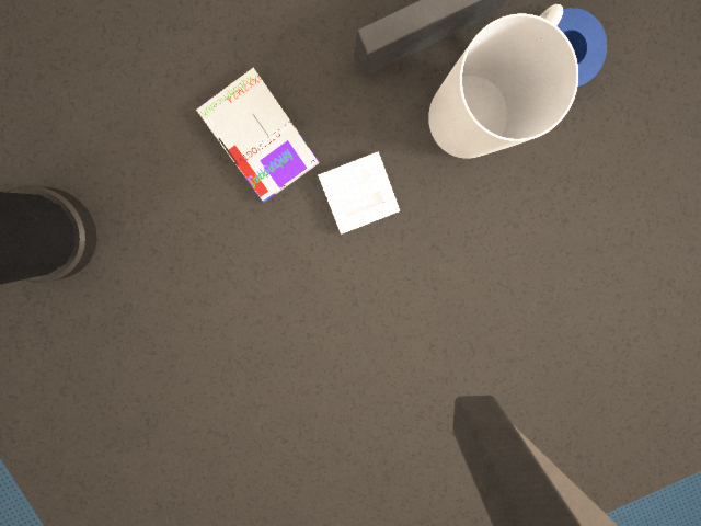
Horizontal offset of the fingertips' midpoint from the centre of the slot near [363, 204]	0.076 m
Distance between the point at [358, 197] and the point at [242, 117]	0.130 m
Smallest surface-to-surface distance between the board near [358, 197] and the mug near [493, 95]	0.057 m
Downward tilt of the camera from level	83°
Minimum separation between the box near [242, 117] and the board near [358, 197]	0.010 m
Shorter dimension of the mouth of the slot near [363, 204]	0.012 m
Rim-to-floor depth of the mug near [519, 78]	0.099 m
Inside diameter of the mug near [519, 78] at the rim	0.083 m
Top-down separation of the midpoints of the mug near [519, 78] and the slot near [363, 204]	0.134 m
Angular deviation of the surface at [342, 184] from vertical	90°
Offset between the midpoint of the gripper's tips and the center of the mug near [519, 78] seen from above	0.210 m
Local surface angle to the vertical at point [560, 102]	1°
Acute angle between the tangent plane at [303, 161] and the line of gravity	89°
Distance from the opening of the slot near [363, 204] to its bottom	0.005 m
